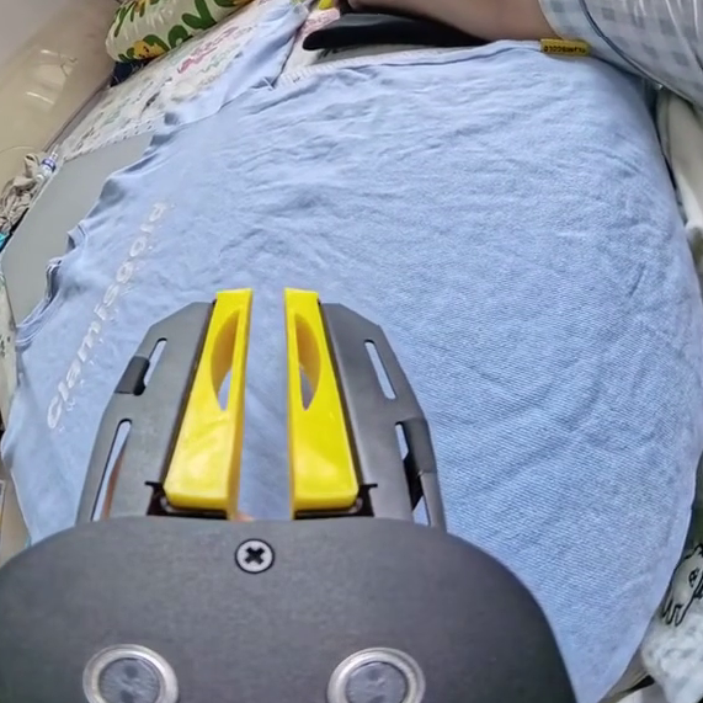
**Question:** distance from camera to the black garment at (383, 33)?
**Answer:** 0.384 meters.

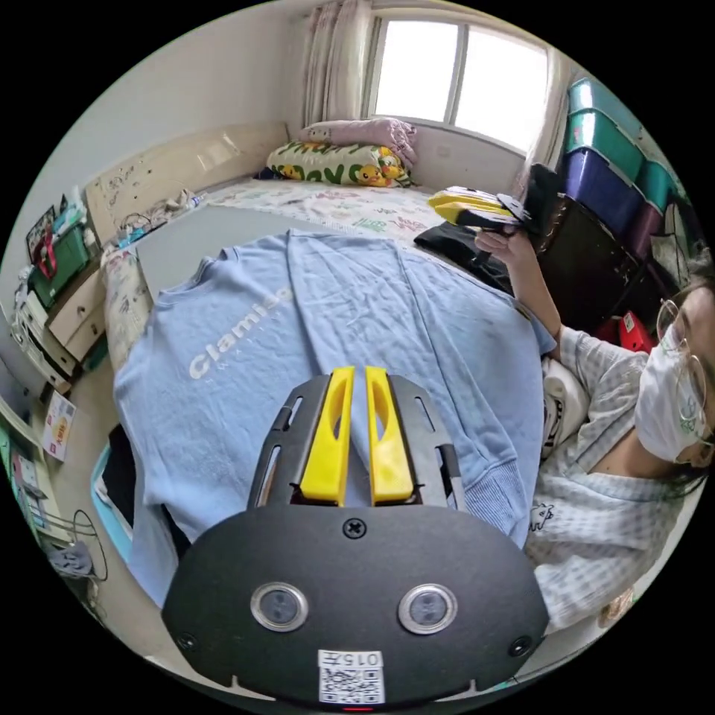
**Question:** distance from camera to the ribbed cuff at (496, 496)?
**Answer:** 0.205 meters.

